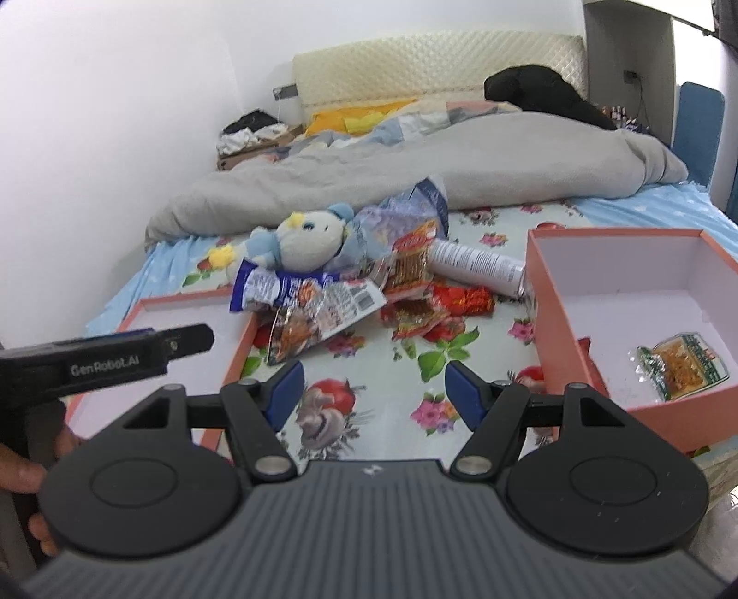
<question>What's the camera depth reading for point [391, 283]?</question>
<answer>56.5 centimetres</answer>
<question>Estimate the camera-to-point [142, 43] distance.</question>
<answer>106.9 centimetres</answer>
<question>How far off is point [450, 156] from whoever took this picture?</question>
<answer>85.5 centimetres</answer>
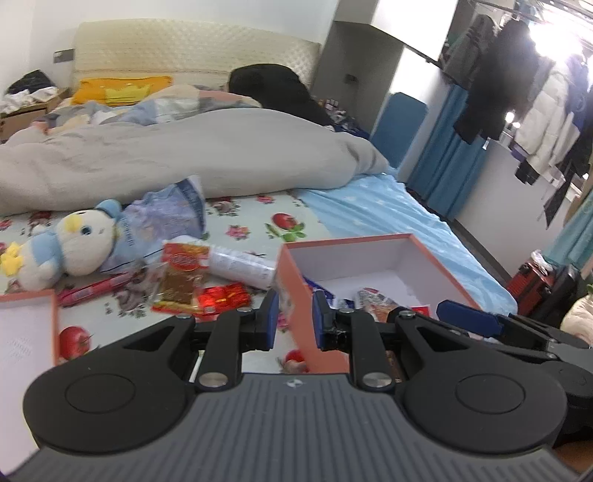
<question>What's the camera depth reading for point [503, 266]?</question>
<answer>191.7 centimetres</answer>
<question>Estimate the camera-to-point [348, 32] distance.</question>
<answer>177.8 centimetres</answer>
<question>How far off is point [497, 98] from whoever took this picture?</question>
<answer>108.1 centimetres</answer>
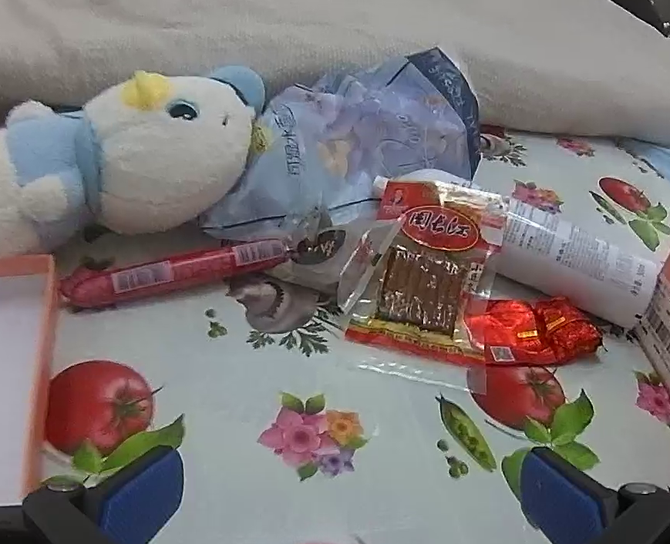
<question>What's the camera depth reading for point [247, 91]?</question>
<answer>44.5 centimetres</answer>
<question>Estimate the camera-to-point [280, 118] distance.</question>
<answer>43.6 centimetres</answer>
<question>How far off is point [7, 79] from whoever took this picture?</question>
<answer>50.9 centimetres</answer>
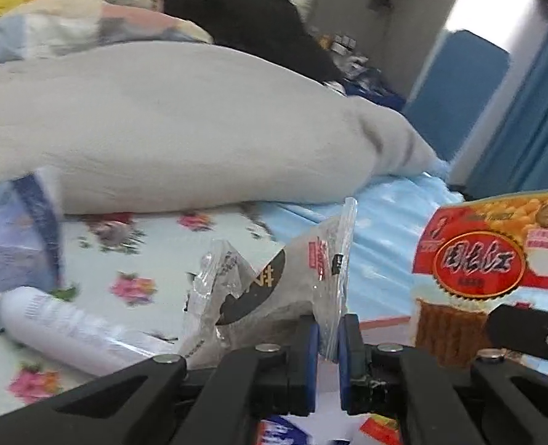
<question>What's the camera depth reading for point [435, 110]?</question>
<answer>186.6 centimetres</answer>
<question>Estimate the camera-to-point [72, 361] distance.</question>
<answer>40.5 centimetres</answer>
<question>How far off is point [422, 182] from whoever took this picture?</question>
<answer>110.0 centimetres</answer>
